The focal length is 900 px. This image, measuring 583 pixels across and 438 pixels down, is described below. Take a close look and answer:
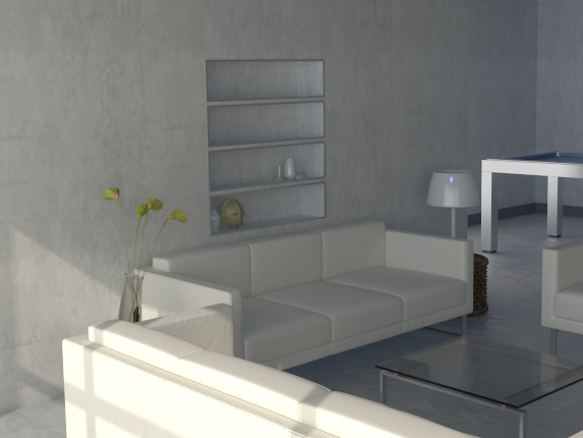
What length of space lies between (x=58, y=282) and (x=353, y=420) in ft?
7.92

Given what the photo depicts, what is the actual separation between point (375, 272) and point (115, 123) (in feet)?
6.21

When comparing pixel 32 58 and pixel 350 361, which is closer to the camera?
pixel 32 58

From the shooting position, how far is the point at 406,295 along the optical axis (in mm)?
5018

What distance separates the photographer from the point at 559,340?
5.42m

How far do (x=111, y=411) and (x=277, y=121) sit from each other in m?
2.83

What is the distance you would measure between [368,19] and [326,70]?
51 centimetres

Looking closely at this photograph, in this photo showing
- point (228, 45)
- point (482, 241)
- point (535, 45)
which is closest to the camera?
point (228, 45)

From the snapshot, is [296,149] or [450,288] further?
[296,149]

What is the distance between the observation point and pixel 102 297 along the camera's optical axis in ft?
15.2

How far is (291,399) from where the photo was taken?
2.59 m

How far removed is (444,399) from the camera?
445 cm

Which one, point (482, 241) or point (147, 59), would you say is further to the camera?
point (482, 241)

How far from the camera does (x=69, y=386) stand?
339 centimetres

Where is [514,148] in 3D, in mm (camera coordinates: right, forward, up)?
(2430, 10056, 777)

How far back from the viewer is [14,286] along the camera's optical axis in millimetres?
4266

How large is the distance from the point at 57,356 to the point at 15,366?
23cm

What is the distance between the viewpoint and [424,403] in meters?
4.39

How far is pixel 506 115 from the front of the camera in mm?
9892

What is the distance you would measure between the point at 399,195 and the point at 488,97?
12.7 feet

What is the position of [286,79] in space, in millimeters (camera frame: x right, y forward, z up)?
(-33, 5660, 873)

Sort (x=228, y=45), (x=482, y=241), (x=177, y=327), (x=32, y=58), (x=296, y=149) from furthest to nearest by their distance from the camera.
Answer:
1. (x=482, y=241)
2. (x=296, y=149)
3. (x=228, y=45)
4. (x=32, y=58)
5. (x=177, y=327)

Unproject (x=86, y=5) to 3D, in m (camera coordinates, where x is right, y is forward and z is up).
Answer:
(-1.01, 4.38, 1.06)
